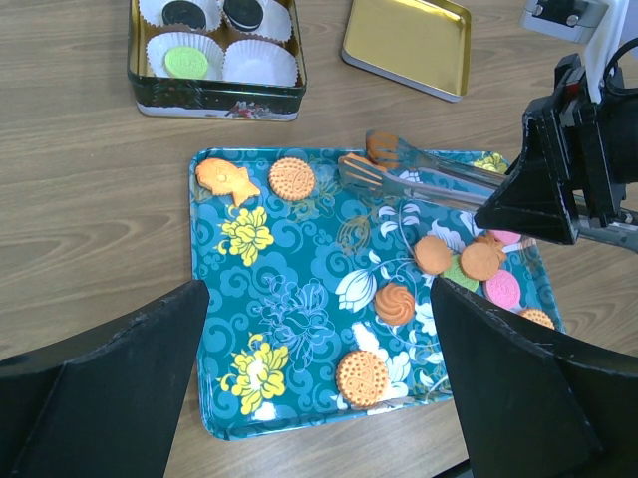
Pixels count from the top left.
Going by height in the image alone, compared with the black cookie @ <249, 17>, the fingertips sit lower.
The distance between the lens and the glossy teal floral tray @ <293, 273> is 37 cm.
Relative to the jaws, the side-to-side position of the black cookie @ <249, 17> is 8 cm left.
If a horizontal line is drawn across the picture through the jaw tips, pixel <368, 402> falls below it.
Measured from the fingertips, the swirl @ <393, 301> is 24 cm away.
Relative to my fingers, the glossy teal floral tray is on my left.
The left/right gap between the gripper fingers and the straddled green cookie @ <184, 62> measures 14 cm left.
